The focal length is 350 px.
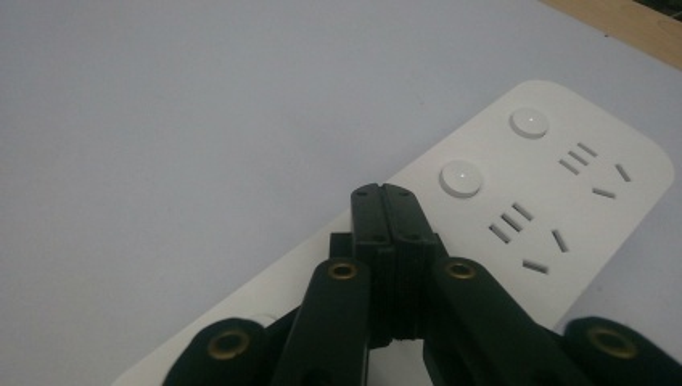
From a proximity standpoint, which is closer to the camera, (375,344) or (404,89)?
(375,344)

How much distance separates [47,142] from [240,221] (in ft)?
0.359

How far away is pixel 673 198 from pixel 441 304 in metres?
0.172

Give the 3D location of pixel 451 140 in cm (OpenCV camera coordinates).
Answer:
(4.3, -2.0, 13.6)

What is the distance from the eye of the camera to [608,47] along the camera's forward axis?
21.8 centimetres

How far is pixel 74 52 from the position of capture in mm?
207

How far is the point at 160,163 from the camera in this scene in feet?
0.545

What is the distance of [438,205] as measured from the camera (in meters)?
0.120

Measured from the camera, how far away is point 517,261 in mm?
110

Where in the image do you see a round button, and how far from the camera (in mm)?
(460, 177), 125 mm

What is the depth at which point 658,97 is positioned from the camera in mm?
196

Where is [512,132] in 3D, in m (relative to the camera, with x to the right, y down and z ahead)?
(0.069, -0.024, 0.139)

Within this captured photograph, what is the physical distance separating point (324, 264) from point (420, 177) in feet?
0.214

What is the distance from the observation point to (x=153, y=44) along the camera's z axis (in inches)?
8.38

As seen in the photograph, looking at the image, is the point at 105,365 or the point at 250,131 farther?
the point at 250,131

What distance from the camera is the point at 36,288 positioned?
0.438ft

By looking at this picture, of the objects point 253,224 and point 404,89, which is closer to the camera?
point 253,224

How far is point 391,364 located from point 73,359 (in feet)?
0.378
